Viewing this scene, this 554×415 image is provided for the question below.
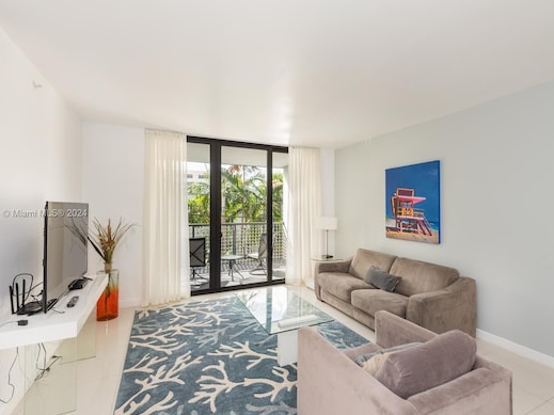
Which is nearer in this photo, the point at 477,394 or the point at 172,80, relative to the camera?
the point at 477,394

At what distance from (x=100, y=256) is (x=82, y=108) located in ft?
6.19

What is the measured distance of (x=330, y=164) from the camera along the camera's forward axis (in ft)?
19.1

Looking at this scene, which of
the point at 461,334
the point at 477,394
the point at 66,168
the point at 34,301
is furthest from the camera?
the point at 66,168

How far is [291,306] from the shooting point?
10.7ft

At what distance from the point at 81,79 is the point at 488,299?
15.4ft

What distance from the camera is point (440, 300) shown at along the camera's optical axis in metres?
2.90

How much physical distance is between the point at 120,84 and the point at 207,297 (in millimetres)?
3224

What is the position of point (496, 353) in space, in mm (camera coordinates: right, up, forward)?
(2247, -1493, 2796)

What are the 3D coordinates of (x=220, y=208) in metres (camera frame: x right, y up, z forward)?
(-0.92, -0.02, 4.90)

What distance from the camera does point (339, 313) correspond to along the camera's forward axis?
3.99m

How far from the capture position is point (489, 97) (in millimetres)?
3000

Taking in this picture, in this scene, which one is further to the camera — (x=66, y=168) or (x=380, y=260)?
(x=380, y=260)

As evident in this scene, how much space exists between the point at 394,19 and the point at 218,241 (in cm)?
393

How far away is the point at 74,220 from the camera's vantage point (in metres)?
2.79

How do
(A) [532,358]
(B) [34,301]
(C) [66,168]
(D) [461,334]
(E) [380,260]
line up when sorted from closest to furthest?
(D) [461,334], (B) [34,301], (A) [532,358], (C) [66,168], (E) [380,260]

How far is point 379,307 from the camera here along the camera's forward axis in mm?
3202

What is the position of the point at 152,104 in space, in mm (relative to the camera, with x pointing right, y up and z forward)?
(-1395, 1163, 3398)

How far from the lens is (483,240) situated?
3.12 metres

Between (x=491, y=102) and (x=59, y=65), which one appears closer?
(x=59, y=65)

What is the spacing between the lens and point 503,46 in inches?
81.6

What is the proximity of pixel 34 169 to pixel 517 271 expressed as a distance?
4.59 metres

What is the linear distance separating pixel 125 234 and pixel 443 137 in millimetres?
4529
